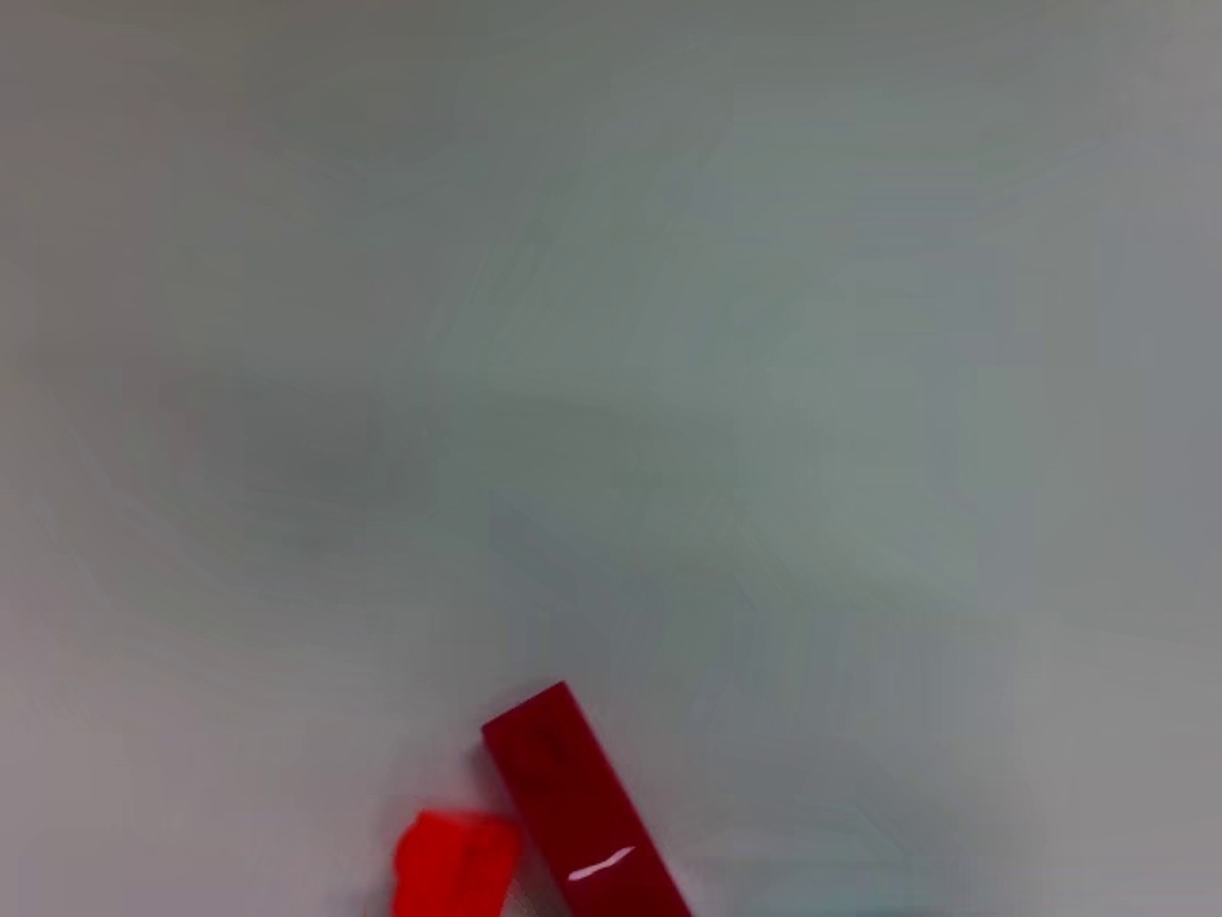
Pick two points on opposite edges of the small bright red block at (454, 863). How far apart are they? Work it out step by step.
Actual size ≈ 1.9 cm
Edges: (392, 863), (518, 863)
Size in the image = 518 - 392 = 126 px
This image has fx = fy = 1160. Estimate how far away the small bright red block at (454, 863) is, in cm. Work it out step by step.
Depth = focal length * actual size / size in the image = 1160 * 1.9 / 126 = 17.5 cm
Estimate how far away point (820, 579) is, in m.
0.194
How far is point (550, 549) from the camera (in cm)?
19.1
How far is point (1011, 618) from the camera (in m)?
0.195
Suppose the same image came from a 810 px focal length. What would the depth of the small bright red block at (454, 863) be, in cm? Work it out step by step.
Depth = focal length * actual size / size in the image = 810 * 1.9 / 126 = 12.2 cm
